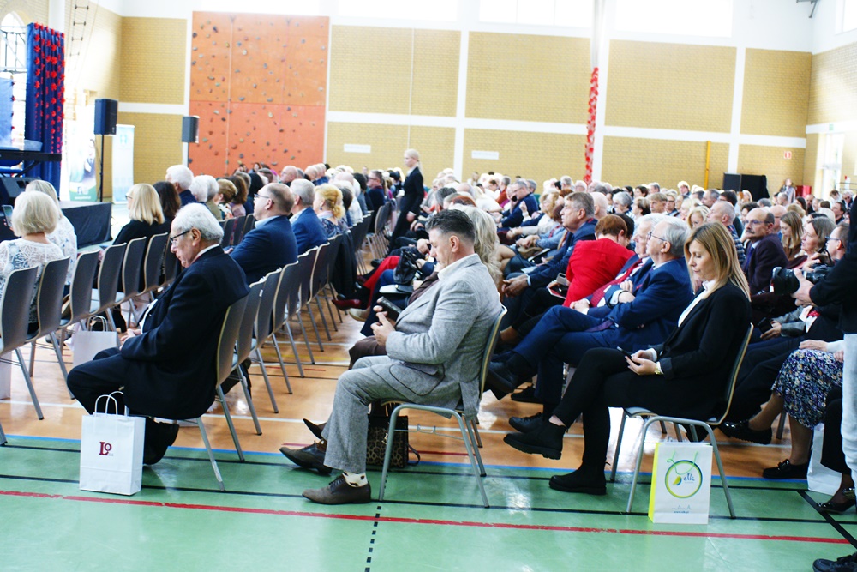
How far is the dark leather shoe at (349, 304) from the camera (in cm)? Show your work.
Edge pixels: (332, 302), (362, 302)
Physical size parallel to the image plane ~ 26.6 cm
Size in pixels = 362 - 332 = 30 px
Focal length ~ 1000 px
Distance from the camera = focal length * physical size / size in pixels = 1000 * 26.6 / 30 = 886.7 cm
